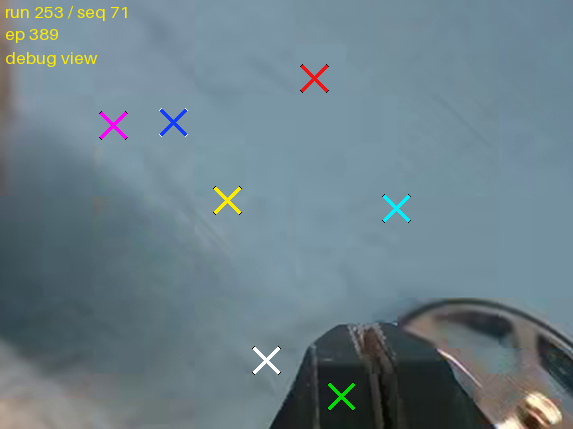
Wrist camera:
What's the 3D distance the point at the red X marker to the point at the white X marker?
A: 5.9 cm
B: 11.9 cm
B
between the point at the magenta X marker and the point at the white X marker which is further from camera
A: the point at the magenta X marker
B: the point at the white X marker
A
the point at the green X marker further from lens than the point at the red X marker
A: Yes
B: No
B
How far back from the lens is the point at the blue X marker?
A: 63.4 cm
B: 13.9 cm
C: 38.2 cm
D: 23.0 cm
D
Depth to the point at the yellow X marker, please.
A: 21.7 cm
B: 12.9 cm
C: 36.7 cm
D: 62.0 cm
A
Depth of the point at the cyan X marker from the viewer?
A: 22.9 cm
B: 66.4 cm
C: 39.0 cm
A
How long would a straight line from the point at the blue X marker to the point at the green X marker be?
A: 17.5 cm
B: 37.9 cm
A
